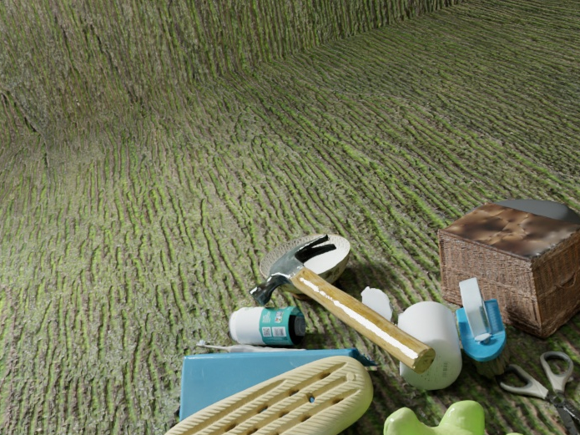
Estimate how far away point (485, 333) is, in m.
0.917
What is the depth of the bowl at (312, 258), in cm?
119.5
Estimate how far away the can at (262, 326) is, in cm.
108.9
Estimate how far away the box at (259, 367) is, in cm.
97.1
